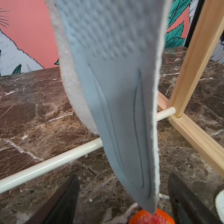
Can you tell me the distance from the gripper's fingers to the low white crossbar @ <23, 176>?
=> 12.3 cm
